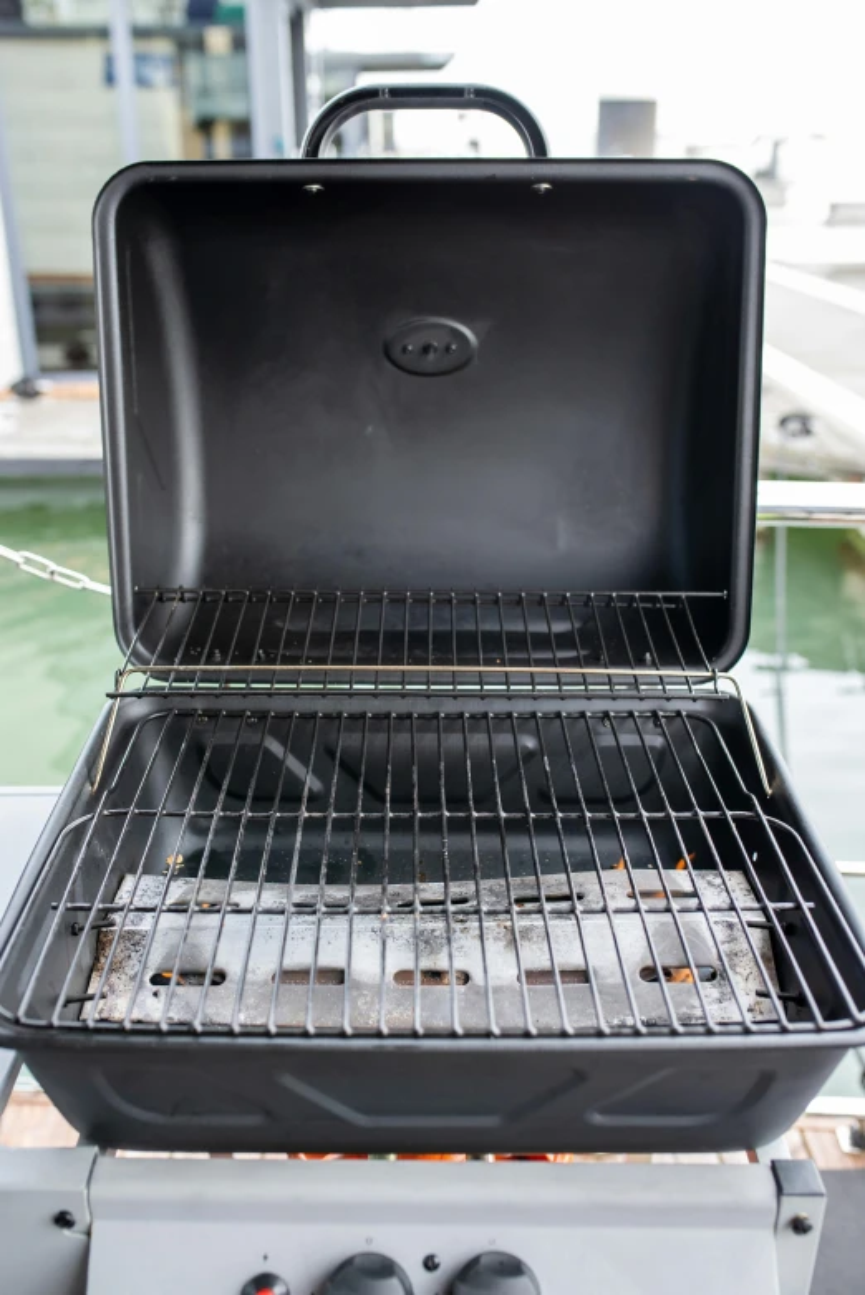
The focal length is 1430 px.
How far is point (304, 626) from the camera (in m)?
1.019
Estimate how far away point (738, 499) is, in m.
0.930
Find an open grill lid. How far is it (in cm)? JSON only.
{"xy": [433, 383], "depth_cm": 98.5}
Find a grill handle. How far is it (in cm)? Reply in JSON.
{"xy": [423, 98], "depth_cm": 92.1}
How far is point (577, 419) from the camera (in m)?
0.995
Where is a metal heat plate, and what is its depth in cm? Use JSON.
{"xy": [434, 954], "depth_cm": 81.0}
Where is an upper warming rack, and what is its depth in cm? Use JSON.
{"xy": [416, 640], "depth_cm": 101.8}
